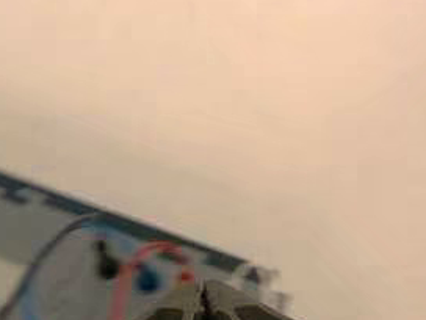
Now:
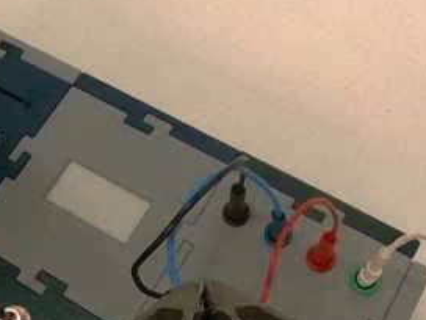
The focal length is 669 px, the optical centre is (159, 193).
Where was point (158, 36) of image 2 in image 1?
[39, 115]
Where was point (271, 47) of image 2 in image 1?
[143, 113]
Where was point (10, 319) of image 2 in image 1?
out of view
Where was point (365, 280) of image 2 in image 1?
hidden
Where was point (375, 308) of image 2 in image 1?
out of view
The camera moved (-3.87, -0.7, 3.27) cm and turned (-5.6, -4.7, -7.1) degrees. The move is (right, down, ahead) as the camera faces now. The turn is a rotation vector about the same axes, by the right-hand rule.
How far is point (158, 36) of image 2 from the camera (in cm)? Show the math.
In image 1: (39, 115)
Lens distortion: small
With the camera's turn undone = (39, 115) rotated by (5.6, 4.7, 7.1) degrees = (108, 38)
Disparity in x = 108 − 158 = -50 px
Pixels from centre = 108 − 159 = -51 px
Depth = (focal length × move right − pixels from centre × move ahead) ÷ disparity = (669 × (-3.87) − (-51) × 3.27) ÷ (-50) = (-2589.03 − (-166.77)) ÷ (-50) = -2422.26 ÷ (-50) = 48.4 cm
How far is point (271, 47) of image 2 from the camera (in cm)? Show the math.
In image 1: (143, 113)
Lens distortion: small
With the camera's turn undone = (143, 113) rotated by (5.6, 4.7, 7.1) degrees = (212, 48)
Disparity in x = 212 − 271 = -59 px
Pixels from centre = 212 − 159 = 53 px
Depth = (focal length × move right − pixels from centre × move ahead) ÷ disparity = (669 × (-3.87) − 53 × 3.27) ÷ (-59) = (-2589.03 − 173.31) ÷ (-59) = -2762.34 ÷ (-59) = 46.8 cm
